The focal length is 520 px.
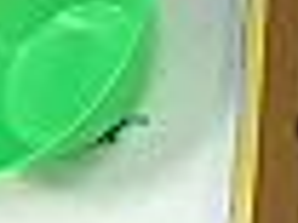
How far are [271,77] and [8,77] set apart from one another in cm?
21.8

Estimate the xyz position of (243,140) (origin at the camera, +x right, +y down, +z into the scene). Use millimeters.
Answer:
(56, 17, 302)

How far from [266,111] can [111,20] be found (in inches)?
6.12

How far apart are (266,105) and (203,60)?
61 mm

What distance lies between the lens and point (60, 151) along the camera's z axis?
12.90 inches

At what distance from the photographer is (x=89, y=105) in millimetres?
388

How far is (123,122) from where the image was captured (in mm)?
362

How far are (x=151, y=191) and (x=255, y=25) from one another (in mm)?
124

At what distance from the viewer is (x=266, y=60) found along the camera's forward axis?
0.32 metres

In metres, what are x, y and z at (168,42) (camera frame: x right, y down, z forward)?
(0.015, -0.049, 0.372)

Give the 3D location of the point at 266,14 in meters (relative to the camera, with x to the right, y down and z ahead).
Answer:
(0.076, -0.063, 0.327)

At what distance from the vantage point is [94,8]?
423mm

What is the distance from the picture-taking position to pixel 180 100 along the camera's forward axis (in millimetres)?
348

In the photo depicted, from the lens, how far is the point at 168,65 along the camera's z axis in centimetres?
36.4

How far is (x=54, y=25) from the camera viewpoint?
43.6 cm

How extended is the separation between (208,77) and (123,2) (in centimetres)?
10.2

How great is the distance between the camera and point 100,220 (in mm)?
340

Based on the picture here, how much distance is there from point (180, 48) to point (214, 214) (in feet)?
0.41
